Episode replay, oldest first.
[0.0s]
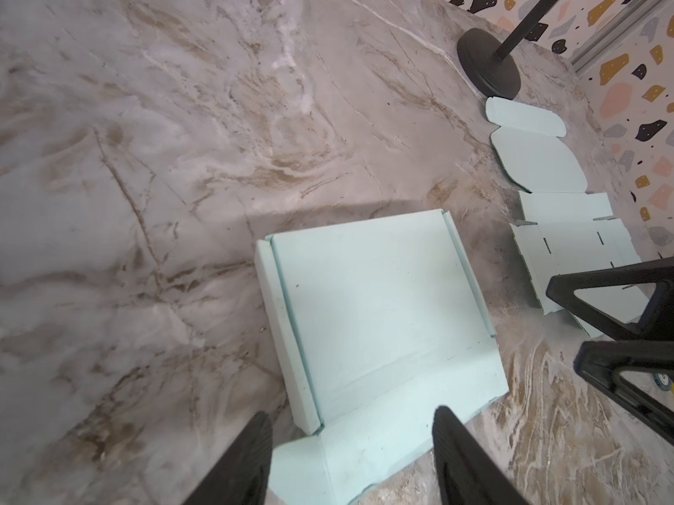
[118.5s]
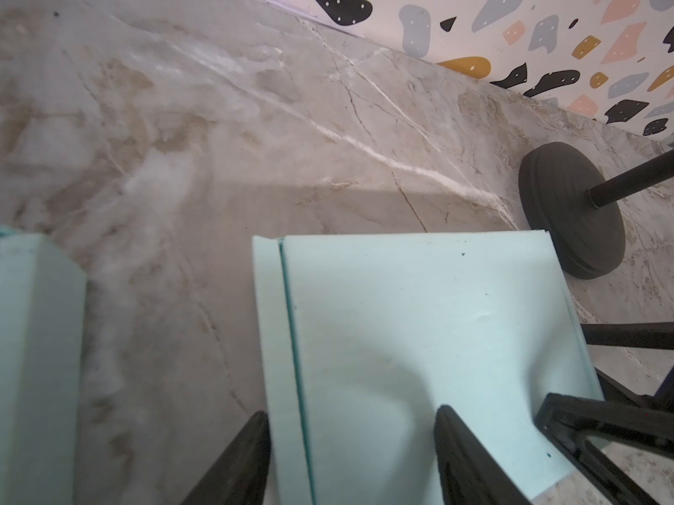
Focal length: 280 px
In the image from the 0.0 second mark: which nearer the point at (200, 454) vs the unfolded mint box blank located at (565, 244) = point at (200, 454)
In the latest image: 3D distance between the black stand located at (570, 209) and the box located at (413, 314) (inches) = 7.8
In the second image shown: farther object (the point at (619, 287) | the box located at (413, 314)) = point at (619, 287)
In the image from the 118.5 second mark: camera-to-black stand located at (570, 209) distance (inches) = 8.4
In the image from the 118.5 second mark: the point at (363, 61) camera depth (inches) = 8.0
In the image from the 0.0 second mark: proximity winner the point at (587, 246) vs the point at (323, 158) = point at (323, 158)
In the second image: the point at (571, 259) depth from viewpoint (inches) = 8.2
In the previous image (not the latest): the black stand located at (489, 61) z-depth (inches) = 15.9
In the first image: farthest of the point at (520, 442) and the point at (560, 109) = point at (560, 109)
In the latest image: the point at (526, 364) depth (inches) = 4.6
